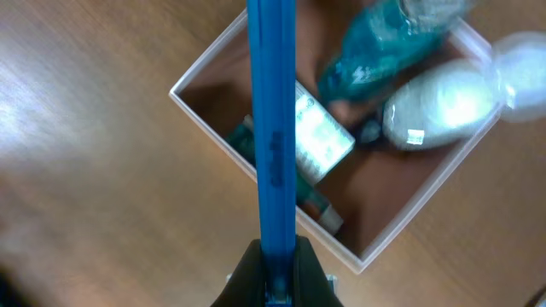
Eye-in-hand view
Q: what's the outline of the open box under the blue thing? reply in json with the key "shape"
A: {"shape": "rectangular"}
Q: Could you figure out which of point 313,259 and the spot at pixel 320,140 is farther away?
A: The spot at pixel 320,140.
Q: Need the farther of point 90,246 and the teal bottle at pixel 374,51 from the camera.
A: Point 90,246.
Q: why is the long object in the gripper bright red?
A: it's actually blue, not red.
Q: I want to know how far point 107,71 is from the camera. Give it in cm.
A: 29.7 cm.
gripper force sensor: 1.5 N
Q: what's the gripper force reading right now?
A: 1.5 N
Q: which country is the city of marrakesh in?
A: morocco
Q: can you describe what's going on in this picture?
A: a long blue stick-like object is held upright by the dark gripper, close to the camera. behind it, a shallow box with white edges sits on a brown wooden surface, with a few bottle-like items and other small things in it. the background is a bit blurry.
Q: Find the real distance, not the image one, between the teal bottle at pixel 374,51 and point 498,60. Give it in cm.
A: 6.5 cm.
